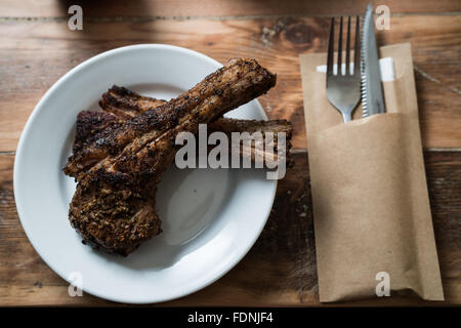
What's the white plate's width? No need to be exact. 20 centimetres
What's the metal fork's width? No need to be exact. 3 centimetres
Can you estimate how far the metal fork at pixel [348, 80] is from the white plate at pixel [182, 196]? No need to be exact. 17 centimetres
